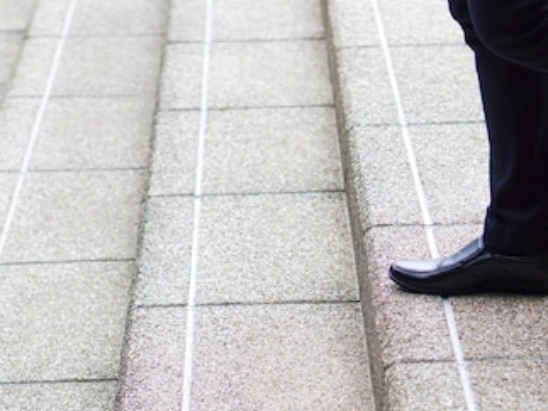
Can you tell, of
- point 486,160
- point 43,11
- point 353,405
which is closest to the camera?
point 353,405

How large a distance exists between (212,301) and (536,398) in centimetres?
90

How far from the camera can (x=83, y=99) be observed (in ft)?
14.4

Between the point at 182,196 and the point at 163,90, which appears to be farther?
the point at 163,90

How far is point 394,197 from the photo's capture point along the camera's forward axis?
120 inches

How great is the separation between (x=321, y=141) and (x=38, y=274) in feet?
2.76

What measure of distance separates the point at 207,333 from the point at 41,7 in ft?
8.01

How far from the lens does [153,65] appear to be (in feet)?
15.2

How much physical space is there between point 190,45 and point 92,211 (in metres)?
0.84

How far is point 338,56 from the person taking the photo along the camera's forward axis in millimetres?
3874

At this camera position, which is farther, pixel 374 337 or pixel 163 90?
pixel 163 90

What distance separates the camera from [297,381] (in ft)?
9.02

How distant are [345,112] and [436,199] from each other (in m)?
0.59

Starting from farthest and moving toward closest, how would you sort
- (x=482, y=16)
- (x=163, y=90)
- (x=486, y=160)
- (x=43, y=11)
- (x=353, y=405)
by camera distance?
1. (x=43, y=11)
2. (x=163, y=90)
3. (x=486, y=160)
4. (x=353, y=405)
5. (x=482, y=16)

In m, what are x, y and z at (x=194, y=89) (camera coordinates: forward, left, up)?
(4.07, 0.23, 0.34)

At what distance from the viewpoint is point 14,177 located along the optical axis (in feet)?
12.9

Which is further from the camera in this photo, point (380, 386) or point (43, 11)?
point (43, 11)

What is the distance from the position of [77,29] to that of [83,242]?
4.78 feet

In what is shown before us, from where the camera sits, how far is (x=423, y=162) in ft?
10.6

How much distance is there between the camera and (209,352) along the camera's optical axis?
2.83 m

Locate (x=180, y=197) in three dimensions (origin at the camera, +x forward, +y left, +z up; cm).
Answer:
(345, 23, 2)

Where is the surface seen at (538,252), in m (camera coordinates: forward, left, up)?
(2.50, -0.48, -0.08)

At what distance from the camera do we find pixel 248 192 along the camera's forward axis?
349cm
